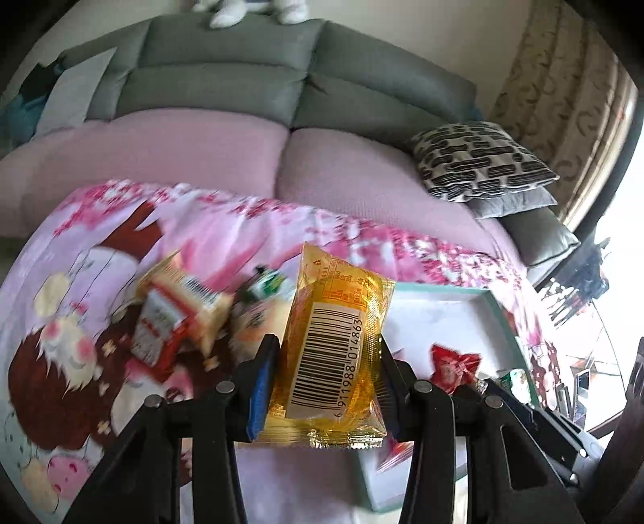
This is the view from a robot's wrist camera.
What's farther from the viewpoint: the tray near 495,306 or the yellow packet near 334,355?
The tray is the more distant one.
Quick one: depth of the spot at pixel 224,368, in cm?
Estimated at 19.5 cm.
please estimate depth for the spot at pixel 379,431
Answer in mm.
The camera is 104 mm from the spot at pixel 379,431.
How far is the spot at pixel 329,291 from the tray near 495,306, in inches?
approx 14.1 in
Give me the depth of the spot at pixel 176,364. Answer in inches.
Roughly 7.2 in.
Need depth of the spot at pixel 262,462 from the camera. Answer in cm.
About 15.2 cm from the camera.
